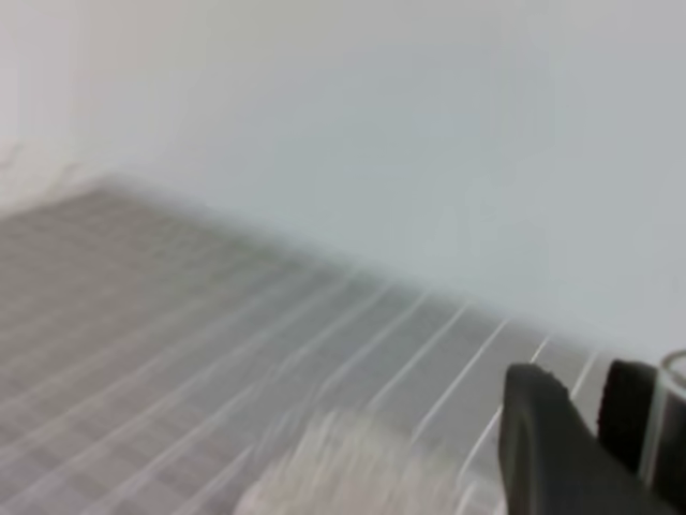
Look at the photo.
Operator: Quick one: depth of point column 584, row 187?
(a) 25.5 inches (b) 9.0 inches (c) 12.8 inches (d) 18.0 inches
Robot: a
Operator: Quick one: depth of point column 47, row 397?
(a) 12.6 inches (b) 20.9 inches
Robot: b
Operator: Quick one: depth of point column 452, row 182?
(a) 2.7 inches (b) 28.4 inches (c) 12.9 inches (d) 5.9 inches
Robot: b
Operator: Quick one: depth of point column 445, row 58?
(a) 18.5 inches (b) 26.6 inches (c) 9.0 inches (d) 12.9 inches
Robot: b
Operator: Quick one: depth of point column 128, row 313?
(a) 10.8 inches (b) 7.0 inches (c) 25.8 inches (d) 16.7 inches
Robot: c
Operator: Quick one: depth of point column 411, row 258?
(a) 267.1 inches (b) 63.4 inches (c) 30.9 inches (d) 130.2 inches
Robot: c
